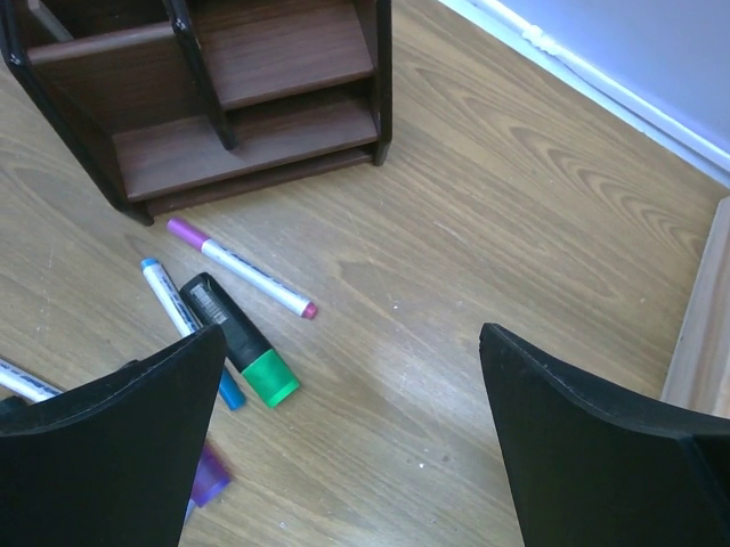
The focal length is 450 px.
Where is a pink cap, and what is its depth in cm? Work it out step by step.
Pixel: (178, 227)
Opposite edges: (168, 220), (203, 243)
Apparent size = sqrt((203 - 168)^2 + (243 - 220)^2) = 42 px
Actual size: about 3.0 cm
Depth = focal length * actual size / apparent size = 450 * 3.0 / 42 = 32.1 cm
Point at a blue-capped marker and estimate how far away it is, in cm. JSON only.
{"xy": [176, 304], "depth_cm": 31.0}
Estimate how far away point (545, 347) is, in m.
0.338
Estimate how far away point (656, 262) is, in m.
0.356
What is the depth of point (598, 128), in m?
0.372
